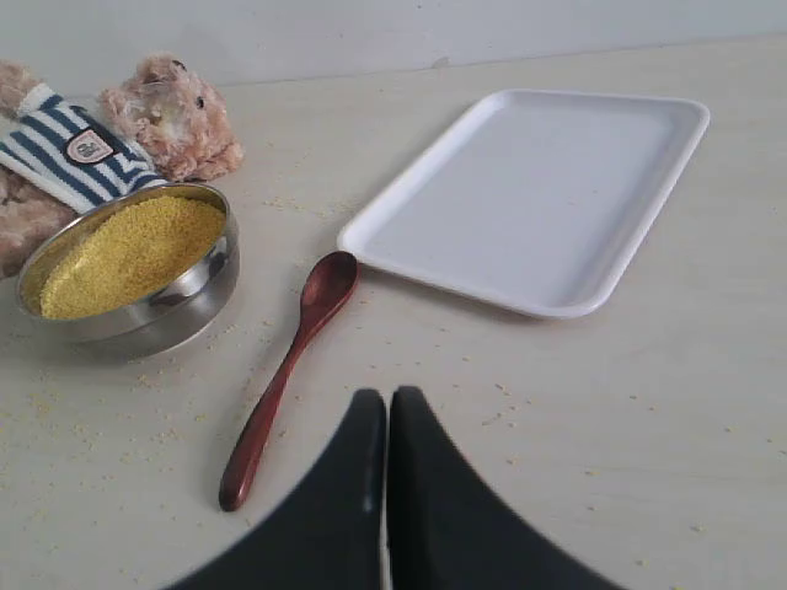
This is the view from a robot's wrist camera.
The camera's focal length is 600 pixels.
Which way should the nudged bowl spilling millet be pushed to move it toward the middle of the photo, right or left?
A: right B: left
A
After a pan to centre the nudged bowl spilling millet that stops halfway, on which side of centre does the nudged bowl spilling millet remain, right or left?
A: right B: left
B
